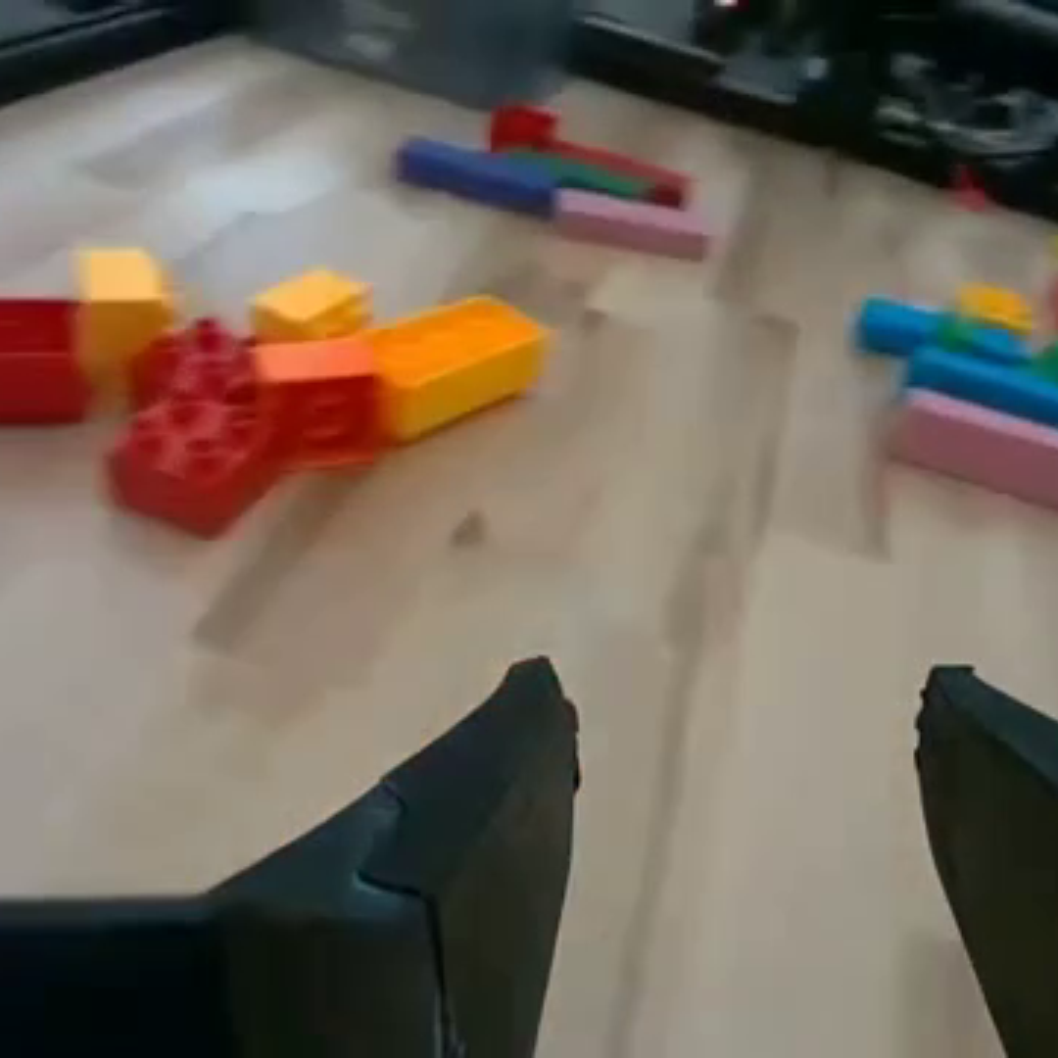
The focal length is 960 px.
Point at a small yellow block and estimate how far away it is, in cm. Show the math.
Location: (312, 310)
Endpoints: (255, 309), (366, 302)
Span in pixels = sqrt((366 - 255)^2 + (309 - 302)^2) = 111 px
True span: about 3.4 cm
Distance = focal length * true span / span in pixels = 960 * 3.4 / 111 = 29.4 cm
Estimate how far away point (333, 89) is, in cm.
52.1
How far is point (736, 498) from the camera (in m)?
0.320
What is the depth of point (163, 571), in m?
0.239
